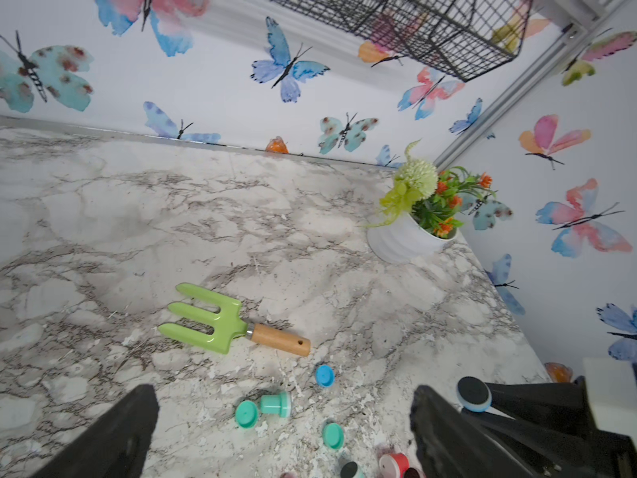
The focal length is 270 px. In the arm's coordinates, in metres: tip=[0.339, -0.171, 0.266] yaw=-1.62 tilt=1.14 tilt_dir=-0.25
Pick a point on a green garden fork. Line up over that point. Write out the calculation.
Green garden fork: pixel (230, 327)
Where the gripper would land: (187, 432)
Offset right in the image ≈ 0.033 m
Offset up in the image ≈ 0.108 m
Image right, in the arm's axes = (cos(yaw), sin(yaw)) = (cos(-1.62), sin(-1.62)) = (-0.049, -0.999)
Image up, in the arm's axes = (-sin(yaw), cos(yaw)) = (0.999, -0.049)
Move = offset right × image right + offset up × image up = 0.033 × (-0.049, -0.999) + 0.108 × (0.999, -0.049) = (0.106, -0.038) m
Goal = tip + move = (0.339, -0.171) + (0.106, -0.038) = (0.445, -0.209) m
Length of the move = √(0.106² + (-0.038)²) = 0.113 m
Lined up before the move (within 0.02 m)? 0.113 ≥ 0.02, so no
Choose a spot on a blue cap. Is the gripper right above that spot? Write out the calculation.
Blue cap: pixel (325, 375)
Where the gripper would land: (187, 432)
Offset right in the image ≈ 0.173 m
Offset up in the image ≈ 0.064 m
Image right, in the arm's axes = (cos(yaw), sin(yaw)) = (cos(-1.62), sin(-1.62)) = (-0.049, -0.999)
Image up, in the arm's axes = (-sin(yaw), cos(yaw)) = (0.999, -0.049)
Move = offset right × image right + offset up × image up = 0.173 × (-0.049, -0.999) + 0.064 × (0.999, -0.049) = (0.055, -0.176) m
Goal = tip + move = (0.339, -0.171) + (0.055, -0.176) = (0.394, -0.347) m
Length of the move = √(0.055² + (-0.176)²) = 0.184 m
Lined up (within 0.02 m)? 0.184 ≥ 0.02, so no
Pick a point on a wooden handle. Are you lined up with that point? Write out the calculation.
Wooden handle: pixel (267, 335)
Where the gripper would land: (187, 432)
Offset right in the image ≈ 0.078 m
Offset up in the image ≈ 0.097 m
Image right, in the arm's axes = (cos(yaw), sin(yaw)) = (cos(-1.62), sin(-1.62)) = (-0.049, -0.999)
Image up, in the arm's axes = (-sin(yaw), cos(yaw)) = (0.999, -0.049)
Move = offset right × image right + offset up × image up = 0.078 × (-0.049, -0.999) + 0.097 × (0.999, -0.049) = (0.093, -0.083) m
Goal = tip + move = (0.339, -0.171) + (0.093, -0.083) = (0.432, -0.254) m
Length of the move = √(0.093² + (-0.083)²) = 0.125 m
Lined up (within 0.02 m)? 0.125 ≥ 0.02, so no
